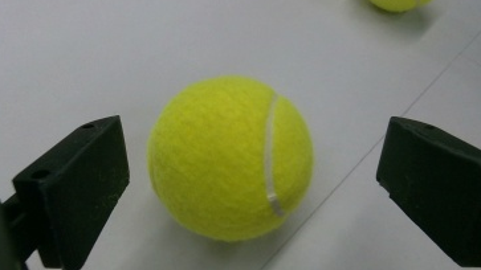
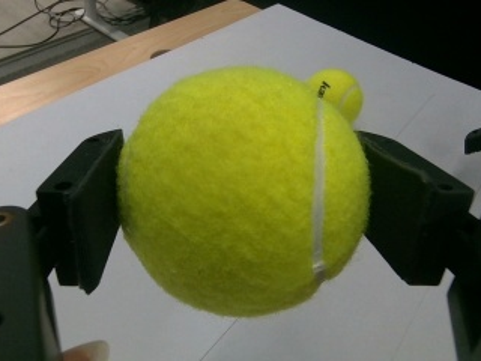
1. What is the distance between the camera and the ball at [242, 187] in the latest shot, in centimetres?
about 7.0 cm
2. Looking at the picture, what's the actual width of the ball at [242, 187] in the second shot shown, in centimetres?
about 6.5 cm
